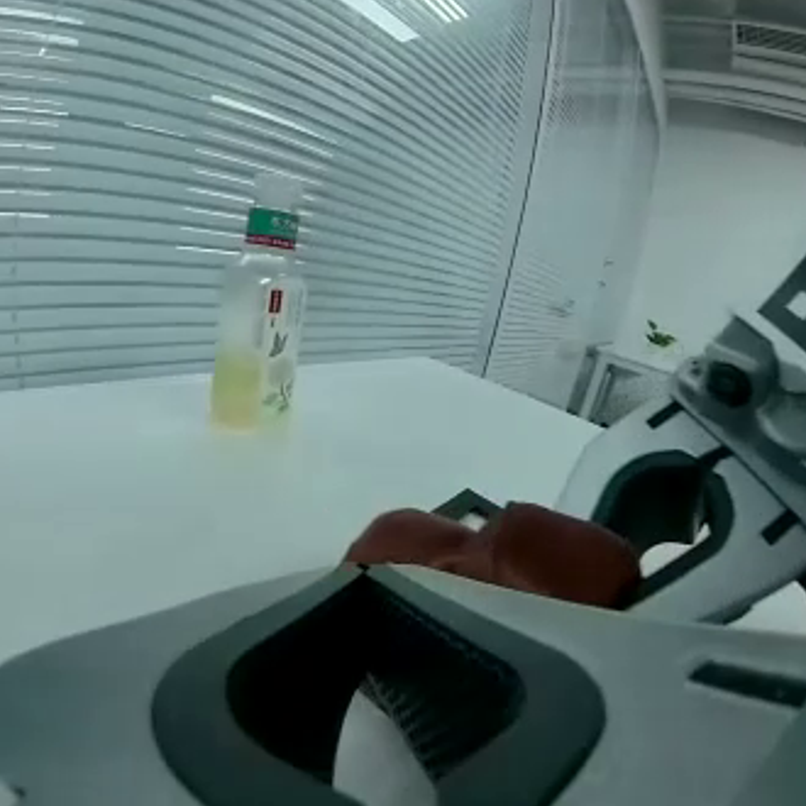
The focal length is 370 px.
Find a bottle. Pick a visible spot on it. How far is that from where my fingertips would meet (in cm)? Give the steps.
Where the fingertips would meet: at (400, 561), depth ≈ 11.0 cm
Bottle: at (260, 294), depth ≈ 27.3 cm
Ahead = object depth − fingertip depth = 27.3 − 11.0 = 16.3 cm
Right of the fingertips ≈ -9.7 cm
Down from the fingertips ≈ -12.9 cm
Total distance = √(ahead² + right² + down²) = √(16.3² + (-9.7)² + (-12.9)²) = 22.9 cm
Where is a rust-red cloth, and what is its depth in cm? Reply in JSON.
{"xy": [536, 550], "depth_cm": 12.6}
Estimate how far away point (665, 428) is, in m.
0.133
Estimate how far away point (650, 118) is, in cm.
174.1
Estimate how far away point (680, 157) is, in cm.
217.2
